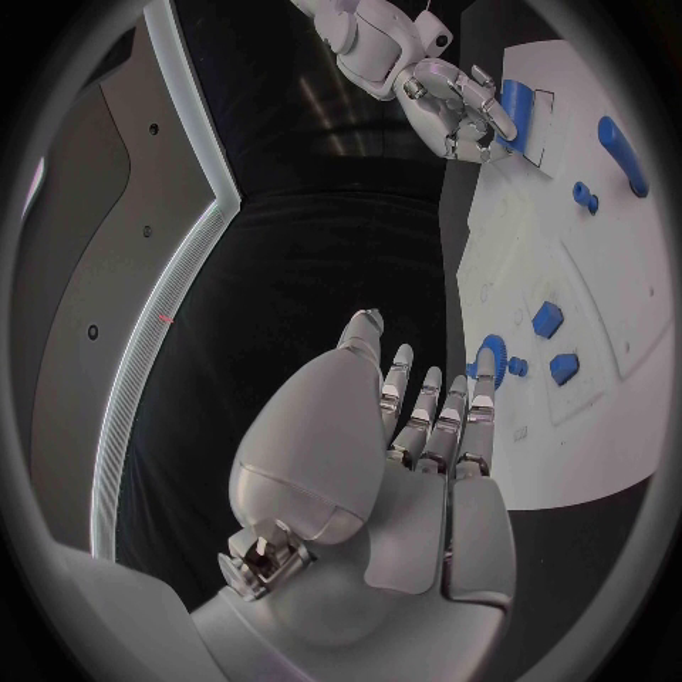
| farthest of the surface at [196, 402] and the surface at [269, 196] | surface at [269, 196] |
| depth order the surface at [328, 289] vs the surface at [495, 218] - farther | surface at [328, 289] |
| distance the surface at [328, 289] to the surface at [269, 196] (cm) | 106.9 |
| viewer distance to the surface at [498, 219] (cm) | 18.4 |
